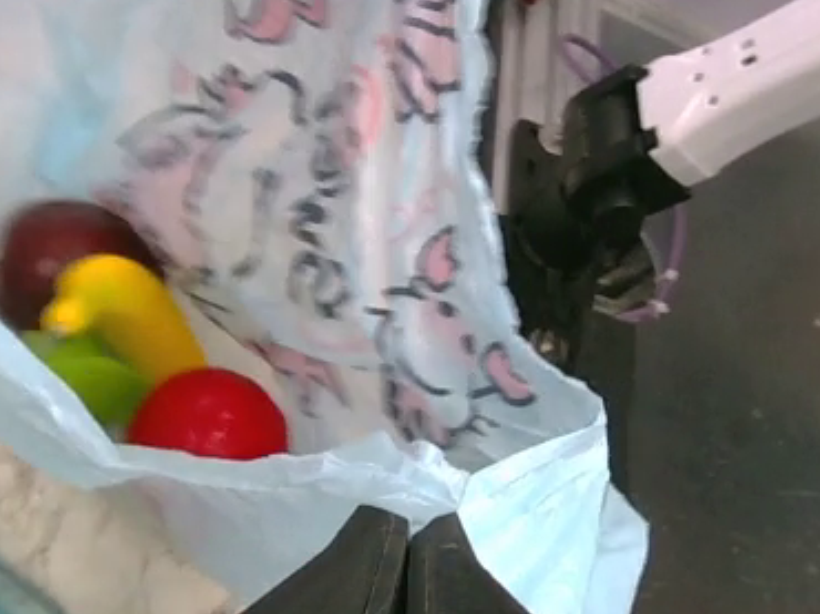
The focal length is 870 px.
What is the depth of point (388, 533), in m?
0.115
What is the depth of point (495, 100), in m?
0.672
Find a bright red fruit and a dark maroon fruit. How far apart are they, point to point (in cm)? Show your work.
Bright red fruit: at (207, 415), depth ≈ 35.8 cm
Dark maroon fruit: at (65, 242), depth ≈ 35.6 cm
Gap across the image ≈ 9.2 cm
Depth gap = 35.8 - 35.6 = 0.2 cm
Distance = √(gap across the image² + depth gap²) = √(9.2² + 0.2²) = 9.2 cm
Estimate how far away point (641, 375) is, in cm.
64.8
